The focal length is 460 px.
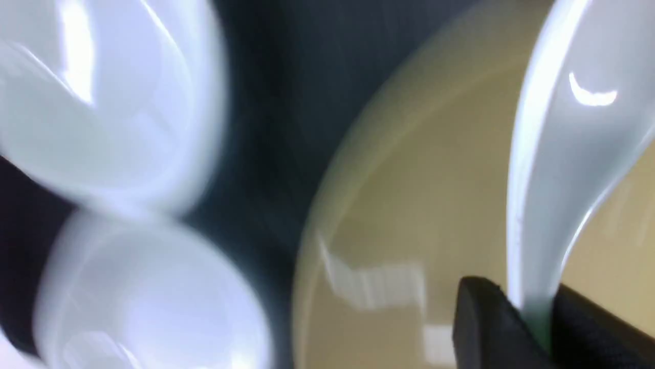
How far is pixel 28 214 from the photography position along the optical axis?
0.289 metres

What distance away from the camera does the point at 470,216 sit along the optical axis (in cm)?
23.7

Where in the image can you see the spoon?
[558,154]

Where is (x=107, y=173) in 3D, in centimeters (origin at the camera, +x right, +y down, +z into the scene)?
(-13.4, -1.1, 27.3)

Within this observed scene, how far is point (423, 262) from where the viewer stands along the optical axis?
0.244 meters

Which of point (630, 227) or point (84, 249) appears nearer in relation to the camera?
point (630, 227)

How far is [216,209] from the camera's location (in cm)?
27.0

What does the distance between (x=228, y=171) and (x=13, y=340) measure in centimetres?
20.1

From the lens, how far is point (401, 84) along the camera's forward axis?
0.776 feet

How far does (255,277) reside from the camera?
0.899ft

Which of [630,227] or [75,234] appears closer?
[630,227]

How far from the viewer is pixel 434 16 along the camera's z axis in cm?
22.4

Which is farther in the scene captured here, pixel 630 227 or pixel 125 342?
pixel 125 342

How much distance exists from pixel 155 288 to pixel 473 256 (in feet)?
0.625

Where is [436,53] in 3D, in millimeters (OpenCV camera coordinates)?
(49, -69, 229)

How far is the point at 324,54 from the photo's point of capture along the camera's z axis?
0.238 metres

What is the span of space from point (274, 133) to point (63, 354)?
0.678 ft
